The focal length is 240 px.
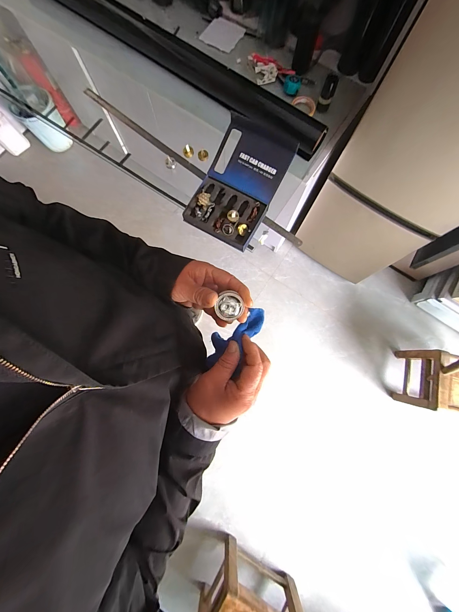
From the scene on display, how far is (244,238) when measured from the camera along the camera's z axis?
0.792 m

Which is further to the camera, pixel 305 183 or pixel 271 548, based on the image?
pixel 271 548

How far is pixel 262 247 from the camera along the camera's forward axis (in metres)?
1.592

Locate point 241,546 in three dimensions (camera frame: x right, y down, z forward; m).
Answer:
(0.063, 1.273, 1.246)

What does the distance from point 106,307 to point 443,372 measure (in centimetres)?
140.7

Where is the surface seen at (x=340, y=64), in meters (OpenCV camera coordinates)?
(0.456, -0.995, 0.969)

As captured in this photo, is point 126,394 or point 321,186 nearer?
point 126,394

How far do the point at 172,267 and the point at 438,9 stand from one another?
1.109m

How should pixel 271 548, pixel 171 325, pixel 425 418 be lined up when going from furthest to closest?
pixel 425 418 → pixel 271 548 → pixel 171 325

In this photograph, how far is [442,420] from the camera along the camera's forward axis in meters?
1.701

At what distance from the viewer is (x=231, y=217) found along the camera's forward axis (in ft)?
2.613

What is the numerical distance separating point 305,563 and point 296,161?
6.148 ft

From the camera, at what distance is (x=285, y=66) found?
3.288ft

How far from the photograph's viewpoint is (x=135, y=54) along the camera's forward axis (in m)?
1.012

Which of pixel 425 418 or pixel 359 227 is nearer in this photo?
pixel 359 227

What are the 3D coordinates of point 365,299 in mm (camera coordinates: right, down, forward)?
(862, -42, 1493)

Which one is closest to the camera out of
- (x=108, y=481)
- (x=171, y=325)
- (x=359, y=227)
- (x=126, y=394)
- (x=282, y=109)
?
(x=108, y=481)

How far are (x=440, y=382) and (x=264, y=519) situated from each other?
113.0 centimetres

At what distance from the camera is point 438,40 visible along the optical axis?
722 mm

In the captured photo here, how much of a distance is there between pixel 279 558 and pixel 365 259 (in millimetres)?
1612

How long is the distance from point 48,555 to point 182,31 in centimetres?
158.4

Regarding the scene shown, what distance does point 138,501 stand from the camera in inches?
8.96

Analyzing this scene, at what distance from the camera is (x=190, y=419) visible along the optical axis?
0.953ft
